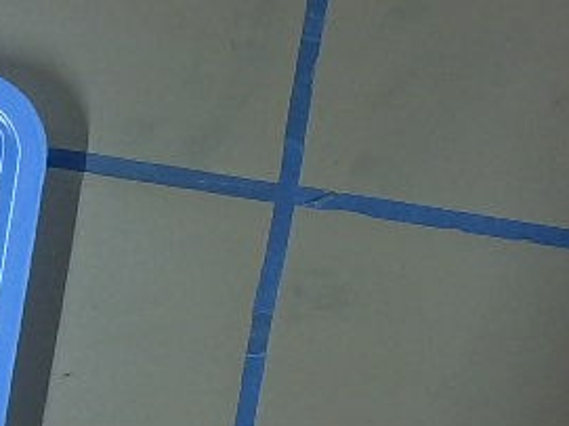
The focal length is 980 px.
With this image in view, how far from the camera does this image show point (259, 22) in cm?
46.5

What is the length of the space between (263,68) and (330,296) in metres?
0.119

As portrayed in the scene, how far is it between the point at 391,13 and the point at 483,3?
4.4 centimetres

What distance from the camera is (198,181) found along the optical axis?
0.477 meters

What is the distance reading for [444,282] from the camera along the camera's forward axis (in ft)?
1.624

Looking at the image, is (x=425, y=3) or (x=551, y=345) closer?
(x=425, y=3)

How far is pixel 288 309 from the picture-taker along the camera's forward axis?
0.492 metres

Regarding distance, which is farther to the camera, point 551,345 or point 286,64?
point 551,345

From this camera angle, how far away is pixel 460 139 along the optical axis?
48.2 centimetres

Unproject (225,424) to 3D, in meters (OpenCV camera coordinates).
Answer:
(-0.030, 0.109, 0.501)

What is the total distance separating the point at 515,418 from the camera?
0.511 metres

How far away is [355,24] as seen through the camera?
468 mm

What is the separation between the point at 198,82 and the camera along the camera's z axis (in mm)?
468

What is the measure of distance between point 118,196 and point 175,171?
3.0 centimetres

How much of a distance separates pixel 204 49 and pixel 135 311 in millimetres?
135

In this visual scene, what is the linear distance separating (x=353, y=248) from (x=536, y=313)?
9.9 centimetres

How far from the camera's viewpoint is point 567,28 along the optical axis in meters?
0.476

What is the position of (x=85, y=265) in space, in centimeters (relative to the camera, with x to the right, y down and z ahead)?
(-9.9, 2.6, 48.1)

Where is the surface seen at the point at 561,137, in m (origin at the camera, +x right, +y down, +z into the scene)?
(0.136, -0.037, 0.485)

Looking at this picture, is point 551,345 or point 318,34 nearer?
point 318,34

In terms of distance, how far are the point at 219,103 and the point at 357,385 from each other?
0.524 feet
